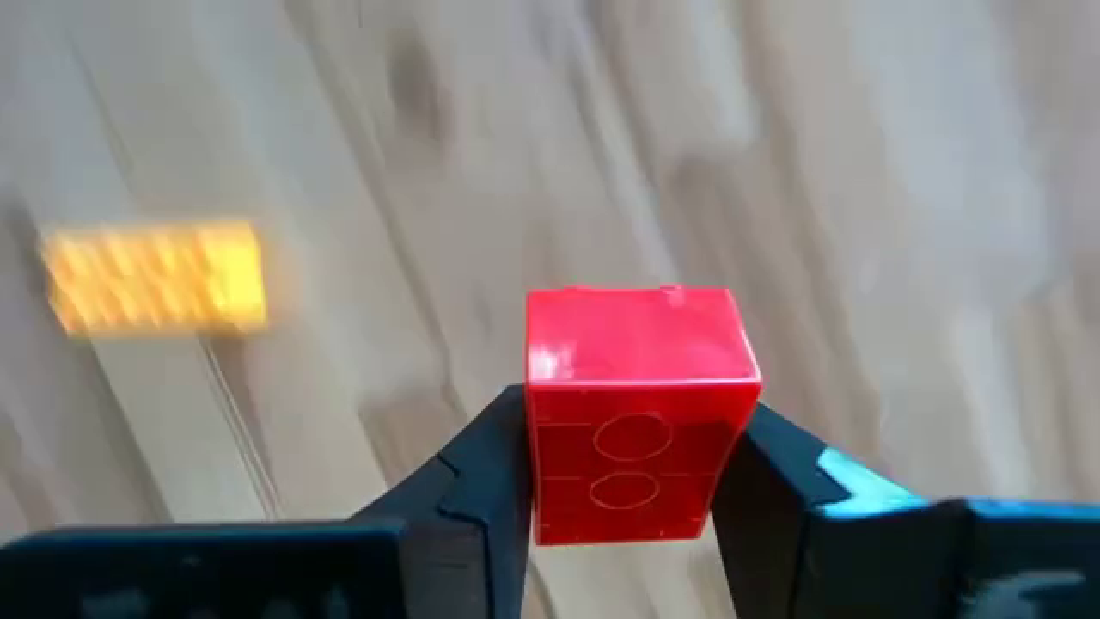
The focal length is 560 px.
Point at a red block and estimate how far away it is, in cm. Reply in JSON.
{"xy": [643, 372], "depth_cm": 7.4}
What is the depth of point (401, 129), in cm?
20.6
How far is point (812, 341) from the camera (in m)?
0.212
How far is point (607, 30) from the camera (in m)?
0.199
